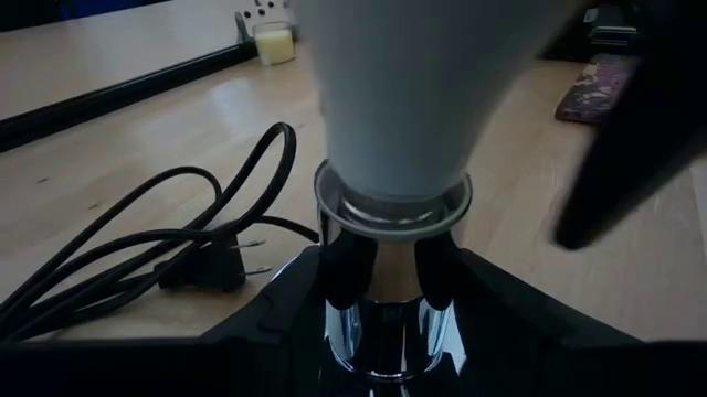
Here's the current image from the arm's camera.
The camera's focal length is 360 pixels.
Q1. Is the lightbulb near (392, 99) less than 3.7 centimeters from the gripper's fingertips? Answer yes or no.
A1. no

